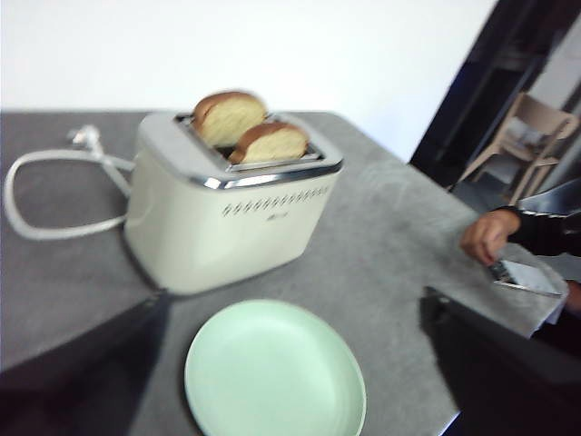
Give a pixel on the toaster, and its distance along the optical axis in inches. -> [227, 219], 18 inches
